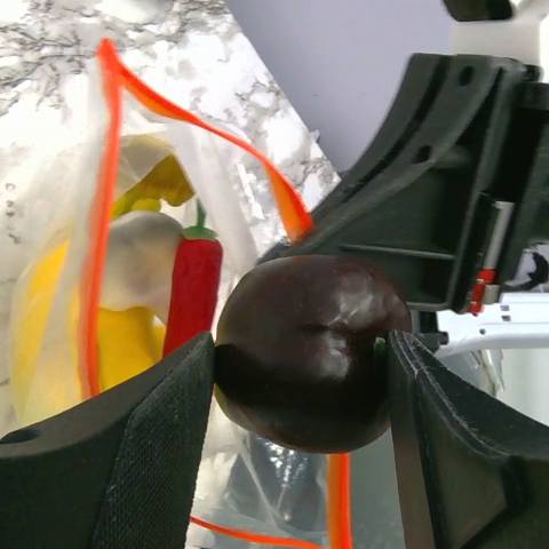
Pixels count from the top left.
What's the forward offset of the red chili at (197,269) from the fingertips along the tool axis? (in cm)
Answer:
~8cm
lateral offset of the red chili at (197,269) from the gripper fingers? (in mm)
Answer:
54mm to the left
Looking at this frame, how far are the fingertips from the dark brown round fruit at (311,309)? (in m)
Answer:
~0.02m
